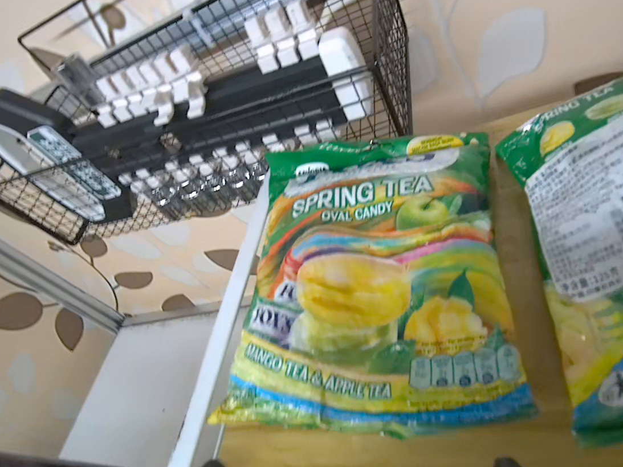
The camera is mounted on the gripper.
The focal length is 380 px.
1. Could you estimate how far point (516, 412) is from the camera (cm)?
around 11.6 cm
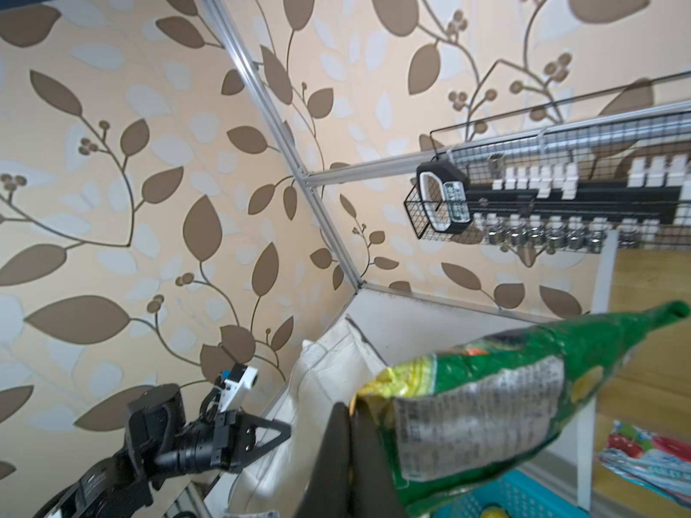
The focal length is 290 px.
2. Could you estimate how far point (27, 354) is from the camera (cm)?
around 55.8 cm
